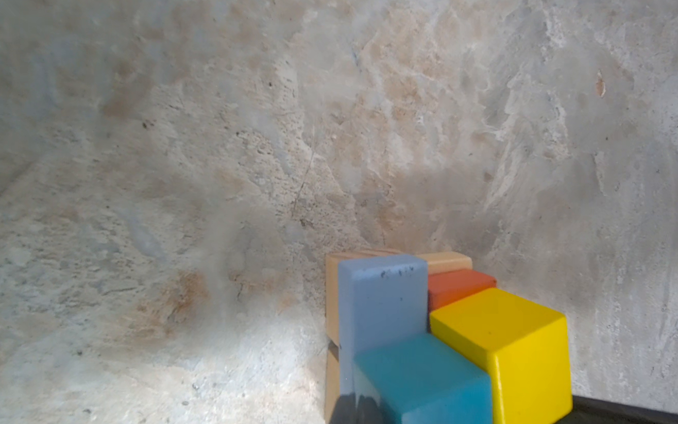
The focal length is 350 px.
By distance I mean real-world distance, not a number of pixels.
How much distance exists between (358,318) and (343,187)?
0.048 metres

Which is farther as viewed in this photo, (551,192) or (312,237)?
(551,192)

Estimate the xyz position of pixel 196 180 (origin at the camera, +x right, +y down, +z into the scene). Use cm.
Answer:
(-4.8, -1.0, 11.8)

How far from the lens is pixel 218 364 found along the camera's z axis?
0.411ft

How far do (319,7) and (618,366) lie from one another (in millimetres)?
256

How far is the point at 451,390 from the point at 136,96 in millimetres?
123

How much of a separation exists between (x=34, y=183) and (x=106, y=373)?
59mm

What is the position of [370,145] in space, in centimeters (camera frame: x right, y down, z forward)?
(1.3, -2.5, 13.9)

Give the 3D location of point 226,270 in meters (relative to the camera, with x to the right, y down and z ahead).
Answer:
(-0.040, 0.019, 0.124)

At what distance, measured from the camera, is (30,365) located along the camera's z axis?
0.106 meters

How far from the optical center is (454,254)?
0.150m

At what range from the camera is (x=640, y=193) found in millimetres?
202

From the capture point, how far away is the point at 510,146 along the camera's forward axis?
16.4 cm

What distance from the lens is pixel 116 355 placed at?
0.375 ft

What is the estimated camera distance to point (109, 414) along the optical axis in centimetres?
11.5

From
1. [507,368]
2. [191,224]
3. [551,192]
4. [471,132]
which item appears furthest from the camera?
[551,192]

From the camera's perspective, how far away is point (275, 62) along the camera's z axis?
0.404 ft

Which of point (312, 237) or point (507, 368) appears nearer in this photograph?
point (507, 368)

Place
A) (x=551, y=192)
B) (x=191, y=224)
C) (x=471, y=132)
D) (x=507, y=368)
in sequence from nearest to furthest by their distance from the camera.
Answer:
(x=507, y=368) < (x=191, y=224) < (x=471, y=132) < (x=551, y=192)

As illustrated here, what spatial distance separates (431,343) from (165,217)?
3.75 inches

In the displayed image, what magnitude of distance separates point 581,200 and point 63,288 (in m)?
0.232

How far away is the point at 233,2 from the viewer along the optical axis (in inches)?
4.61

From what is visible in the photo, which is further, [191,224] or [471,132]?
[471,132]
